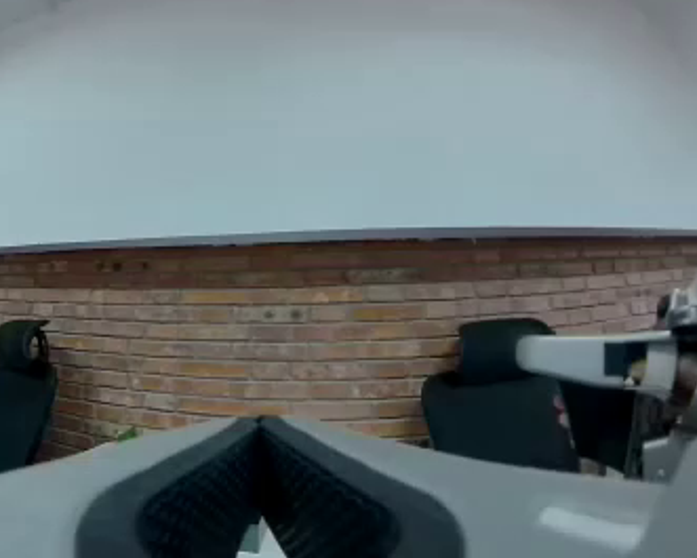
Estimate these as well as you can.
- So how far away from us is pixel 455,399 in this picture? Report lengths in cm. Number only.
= 85.0
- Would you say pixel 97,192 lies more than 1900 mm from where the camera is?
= no
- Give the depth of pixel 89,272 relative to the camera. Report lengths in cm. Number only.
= 88.1
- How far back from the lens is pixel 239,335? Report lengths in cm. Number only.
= 92.2
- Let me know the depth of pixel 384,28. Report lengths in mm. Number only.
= 1078
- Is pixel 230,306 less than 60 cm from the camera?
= no
